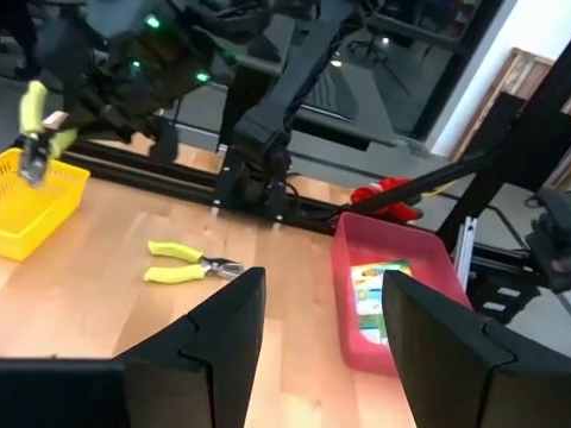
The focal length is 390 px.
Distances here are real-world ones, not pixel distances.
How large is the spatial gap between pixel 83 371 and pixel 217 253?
1.806 feet

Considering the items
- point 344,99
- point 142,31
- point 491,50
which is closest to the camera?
point 142,31

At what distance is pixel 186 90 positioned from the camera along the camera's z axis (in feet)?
1.290

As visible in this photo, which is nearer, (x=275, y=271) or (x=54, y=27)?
(x=54, y=27)

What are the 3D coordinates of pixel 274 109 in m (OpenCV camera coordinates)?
(-0.017, -0.155, 0.574)

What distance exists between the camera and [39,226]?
47.5 cm

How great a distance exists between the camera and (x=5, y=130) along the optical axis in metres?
2.107

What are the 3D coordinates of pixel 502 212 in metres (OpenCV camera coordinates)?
(1.760, -0.014, 3.101)

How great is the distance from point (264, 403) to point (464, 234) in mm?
445

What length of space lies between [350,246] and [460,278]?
188 millimetres

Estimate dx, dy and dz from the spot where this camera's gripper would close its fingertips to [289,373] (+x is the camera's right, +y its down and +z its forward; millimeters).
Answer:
(-5, 170, 346)

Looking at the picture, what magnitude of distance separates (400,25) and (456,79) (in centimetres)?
68.3

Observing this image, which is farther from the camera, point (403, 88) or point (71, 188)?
point (403, 88)

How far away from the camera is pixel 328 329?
526 mm

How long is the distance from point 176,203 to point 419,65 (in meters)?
3.405

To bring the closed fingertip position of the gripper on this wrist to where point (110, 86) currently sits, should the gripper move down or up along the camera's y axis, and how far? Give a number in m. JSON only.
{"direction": "up", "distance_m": 0.154}

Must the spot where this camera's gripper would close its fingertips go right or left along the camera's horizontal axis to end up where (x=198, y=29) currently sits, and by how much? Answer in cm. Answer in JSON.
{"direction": "left", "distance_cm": 9.3}

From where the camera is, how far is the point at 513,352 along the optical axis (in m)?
0.061

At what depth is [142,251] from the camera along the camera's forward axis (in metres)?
0.536

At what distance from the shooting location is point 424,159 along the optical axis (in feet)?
11.433

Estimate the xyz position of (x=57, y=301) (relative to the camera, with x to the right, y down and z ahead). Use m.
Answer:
(-0.262, 0.101, 0.439)

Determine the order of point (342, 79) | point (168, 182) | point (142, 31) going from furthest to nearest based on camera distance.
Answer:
point (342, 79), point (168, 182), point (142, 31)

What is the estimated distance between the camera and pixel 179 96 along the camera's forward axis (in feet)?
1.308

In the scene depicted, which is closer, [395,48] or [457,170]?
[457,170]

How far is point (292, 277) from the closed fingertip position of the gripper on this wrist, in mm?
482

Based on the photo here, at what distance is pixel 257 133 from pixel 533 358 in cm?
53.4

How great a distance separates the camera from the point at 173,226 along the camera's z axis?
1.953 feet
